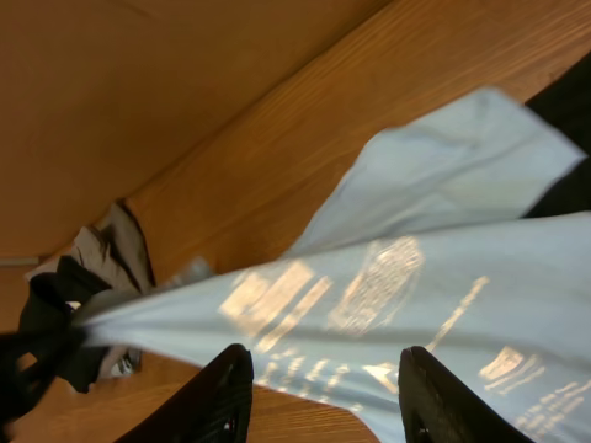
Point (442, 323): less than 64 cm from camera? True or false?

True.

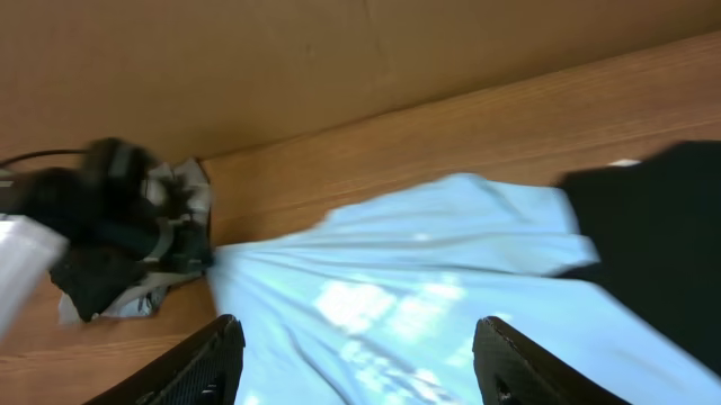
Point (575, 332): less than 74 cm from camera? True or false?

True.

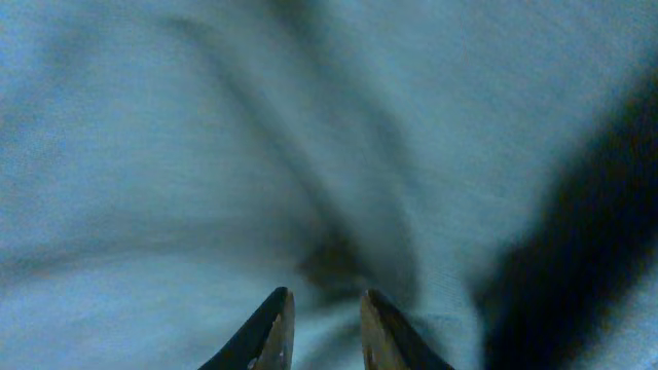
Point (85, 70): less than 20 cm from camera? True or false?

True.

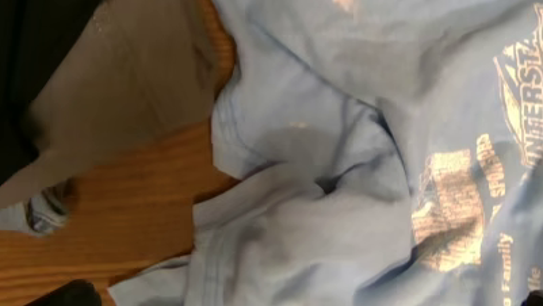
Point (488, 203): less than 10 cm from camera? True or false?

False.

